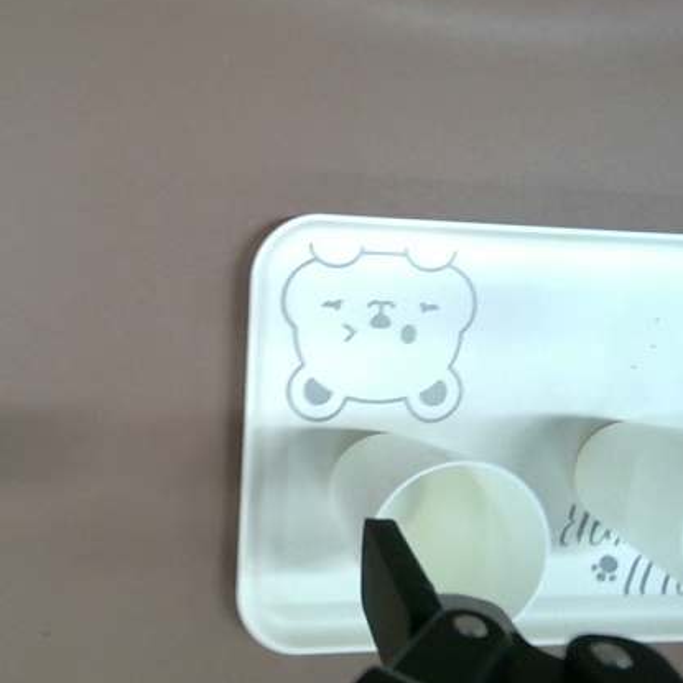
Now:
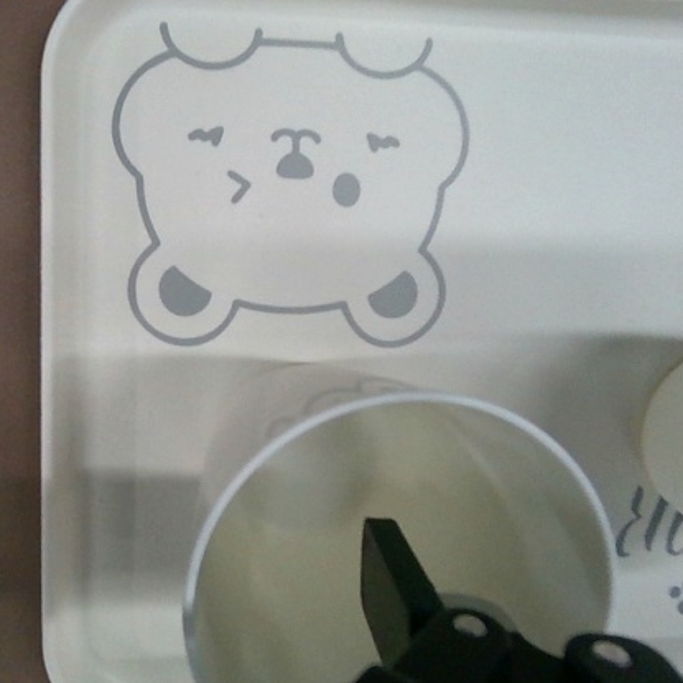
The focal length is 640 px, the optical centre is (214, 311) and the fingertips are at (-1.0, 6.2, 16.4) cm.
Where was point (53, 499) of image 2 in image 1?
[246, 508]
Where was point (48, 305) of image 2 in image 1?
[249, 401]
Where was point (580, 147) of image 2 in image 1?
[539, 309]
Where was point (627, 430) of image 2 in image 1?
[566, 471]
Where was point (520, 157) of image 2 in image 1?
[505, 315]
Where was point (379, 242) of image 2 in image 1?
[426, 363]
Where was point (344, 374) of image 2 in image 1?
[406, 439]
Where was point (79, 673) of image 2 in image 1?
[255, 612]
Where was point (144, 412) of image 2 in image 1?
[294, 459]
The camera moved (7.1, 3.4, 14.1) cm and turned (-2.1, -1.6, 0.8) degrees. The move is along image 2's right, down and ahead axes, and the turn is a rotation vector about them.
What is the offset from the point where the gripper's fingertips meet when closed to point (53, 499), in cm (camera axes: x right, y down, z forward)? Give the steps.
Same point in image 1: (246, 508)
Lens distortion: small
Corrected for the turn = (246, 508) rotated by (2.1, 1.6, -0.8) degrees = (266, 482)
Parallax in x = 266 − 53 = 213 px
Pixels from centre = 266 − 214 = 52 px
Depth = (focal length × move right − pixels from centre × move ahead) / parallax = (640 × 7.1 − 52 × 14.1) / 213 = (4544 − 733.2) / 213 = 3810.8 / 213 = 17.9 cm
Right of the camera = (x − centre x) × depth / focal length = (53 − 214) × 17.9 / 640 = -4.5 cm
Down from the camera = (y − centre y) × depth / focal length = (499 − 311) × 17.9 / 640 = 5.3 cm
Offset = (right, down, depth) − fingertips = (-4.5, 5.3, 17.9) − (-1.0, 6.2, 16.4) = (-3.5, -0.9, 1.5) cm
Would the fingertips close on that exact spot? no
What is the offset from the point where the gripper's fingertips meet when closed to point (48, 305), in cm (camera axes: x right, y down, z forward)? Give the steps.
Same point in image 1: (249, 401)
Lens distortion: small
Corrected for the turn = (249, 401) rotated by (2.1, 1.6, -0.8) degrees = (268, 377)
Parallax in x = 268 − 48 = 220 px
Pixels from centre = 268 − 214 = 54 px
Depth = (focal length × move right − pixels from centre × move ahead) / parallax = (640 × 7.1 − 54 × 14.1) / 220 = (4544 − 761.4) / 220 = 3782.6 / 220 = 17.2 cm
Right of the camera = (x − centre x) × depth / focal length = (48 − 214) × 17.2 / 640 = -4.5 cm
Down from the camera = (y − centre y) × depth / focal length = (305 − 311) × 17.2 / 640 = -0.2 cm
Offset = (right, down, depth) − fingertips = (-4.5, -0.2, 17.2) − (-1.0, 6.2, 16.4) = (-3.5, -6.4, 0.8) cm
Would the fingertips close on that exact spot? no
